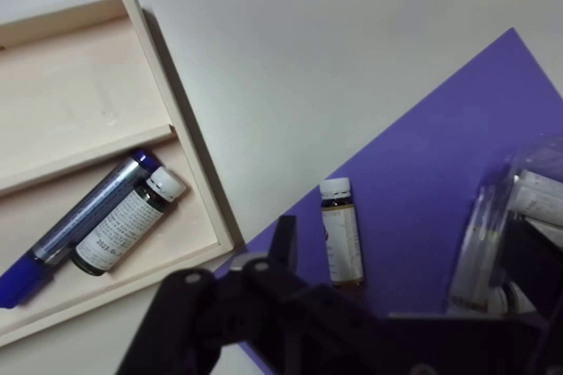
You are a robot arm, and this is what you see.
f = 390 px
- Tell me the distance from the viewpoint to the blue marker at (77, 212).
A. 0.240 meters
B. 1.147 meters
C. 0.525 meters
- A
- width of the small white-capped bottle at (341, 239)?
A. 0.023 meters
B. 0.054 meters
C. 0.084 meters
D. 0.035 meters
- A
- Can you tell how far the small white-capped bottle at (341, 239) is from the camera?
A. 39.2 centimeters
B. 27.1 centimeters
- B
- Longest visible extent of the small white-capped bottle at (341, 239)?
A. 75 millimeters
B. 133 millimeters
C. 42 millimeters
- A
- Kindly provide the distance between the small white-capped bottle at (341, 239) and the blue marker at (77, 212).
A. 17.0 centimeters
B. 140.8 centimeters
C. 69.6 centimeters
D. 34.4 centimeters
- A
